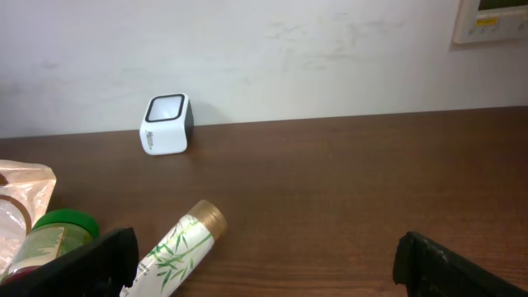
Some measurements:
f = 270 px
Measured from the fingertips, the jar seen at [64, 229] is 11.2 in away.
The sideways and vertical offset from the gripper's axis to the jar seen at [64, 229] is 8.2 in to the left and 4.9 in down.
